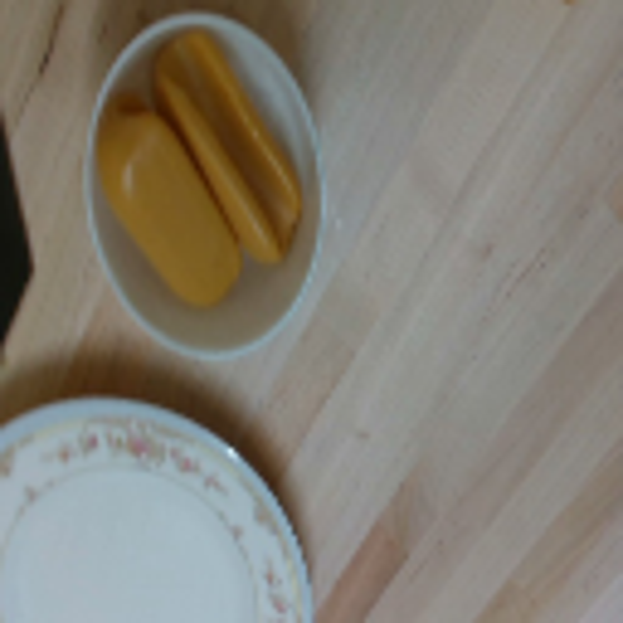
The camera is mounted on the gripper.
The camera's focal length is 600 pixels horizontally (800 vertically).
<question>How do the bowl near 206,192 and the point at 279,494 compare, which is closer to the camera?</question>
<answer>the bowl near 206,192</answer>
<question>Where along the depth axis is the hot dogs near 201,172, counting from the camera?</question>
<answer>304 millimetres</answer>
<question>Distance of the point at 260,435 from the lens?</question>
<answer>381 millimetres</answer>
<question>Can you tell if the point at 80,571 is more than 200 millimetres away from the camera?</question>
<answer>yep</answer>
